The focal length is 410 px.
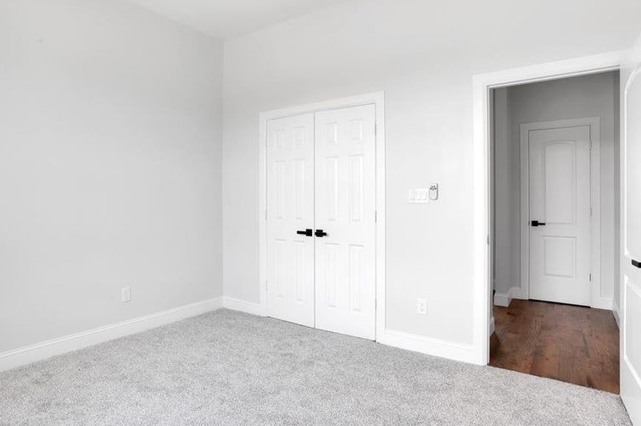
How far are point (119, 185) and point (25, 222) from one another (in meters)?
0.80

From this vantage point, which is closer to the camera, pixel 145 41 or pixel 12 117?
pixel 12 117

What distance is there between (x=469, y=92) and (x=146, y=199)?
9.68 ft

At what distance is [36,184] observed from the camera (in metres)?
3.04

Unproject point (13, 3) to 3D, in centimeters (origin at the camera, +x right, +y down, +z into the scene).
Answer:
(-224, -152, 289)

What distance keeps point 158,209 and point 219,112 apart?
4.40ft

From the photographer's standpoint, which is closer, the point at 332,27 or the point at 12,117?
the point at 12,117

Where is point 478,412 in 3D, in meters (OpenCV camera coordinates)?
(0.89, 1.12, 2.37)

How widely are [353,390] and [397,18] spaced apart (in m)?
2.87

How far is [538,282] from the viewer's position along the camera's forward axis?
200 inches

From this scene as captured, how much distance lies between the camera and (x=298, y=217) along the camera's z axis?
403 cm

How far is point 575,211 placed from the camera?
4.87 metres

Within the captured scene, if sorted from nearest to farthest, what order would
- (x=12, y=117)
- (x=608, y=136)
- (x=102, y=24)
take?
(x=12, y=117) → (x=102, y=24) → (x=608, y=136)

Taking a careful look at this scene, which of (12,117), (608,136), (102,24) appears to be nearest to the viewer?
(12,117)

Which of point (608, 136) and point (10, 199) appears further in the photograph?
point (608, 136)

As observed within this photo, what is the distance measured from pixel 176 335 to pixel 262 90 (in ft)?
8.37

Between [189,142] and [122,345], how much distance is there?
2.04 m

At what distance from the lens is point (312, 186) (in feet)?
12.9

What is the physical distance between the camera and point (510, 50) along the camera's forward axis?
291cm

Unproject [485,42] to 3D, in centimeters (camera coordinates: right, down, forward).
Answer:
(120, -124, 300)

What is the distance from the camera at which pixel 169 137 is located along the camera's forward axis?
4026 mm

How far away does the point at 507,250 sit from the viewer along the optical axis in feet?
16.4

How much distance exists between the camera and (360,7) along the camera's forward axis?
3582 mm
